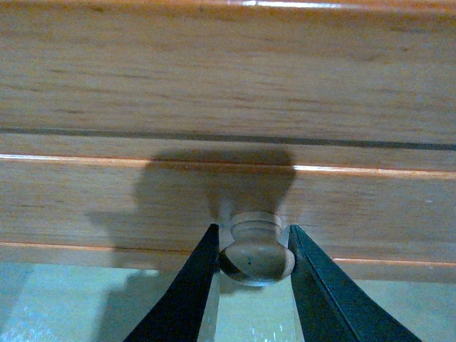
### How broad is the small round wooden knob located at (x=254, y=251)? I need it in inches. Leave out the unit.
0.8

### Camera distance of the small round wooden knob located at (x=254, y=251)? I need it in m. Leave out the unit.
0.083

